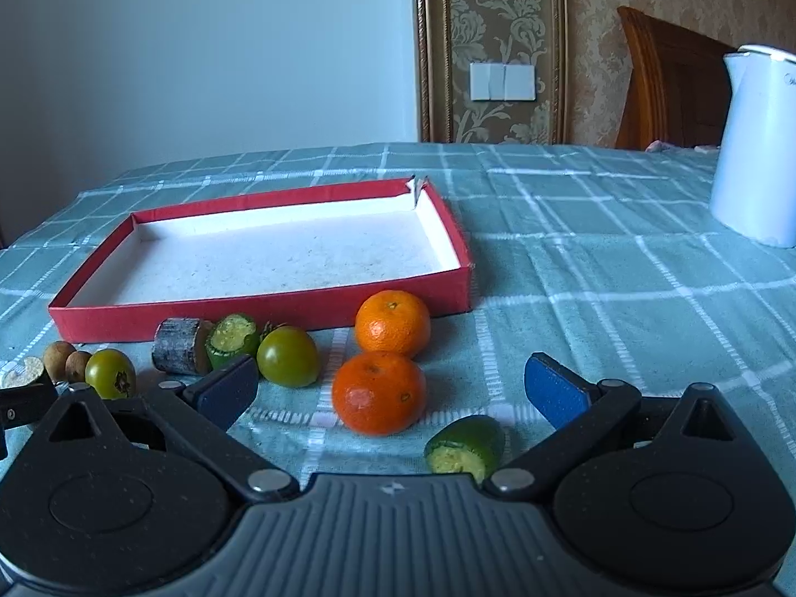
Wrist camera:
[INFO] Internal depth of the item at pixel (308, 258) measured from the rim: 3.2 cm
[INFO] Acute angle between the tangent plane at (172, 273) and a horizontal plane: 1°
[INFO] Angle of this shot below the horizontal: 34°
